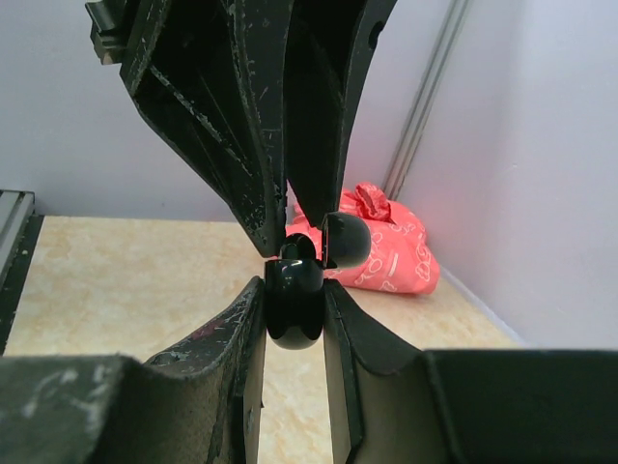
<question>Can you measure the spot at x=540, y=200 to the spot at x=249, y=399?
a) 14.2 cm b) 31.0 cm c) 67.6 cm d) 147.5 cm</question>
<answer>c</answer>
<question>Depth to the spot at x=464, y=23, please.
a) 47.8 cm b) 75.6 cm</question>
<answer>b</answer>
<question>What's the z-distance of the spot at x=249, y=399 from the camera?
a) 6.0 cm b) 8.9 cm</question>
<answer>b</answer>
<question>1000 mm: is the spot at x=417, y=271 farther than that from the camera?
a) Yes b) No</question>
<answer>b</answer>
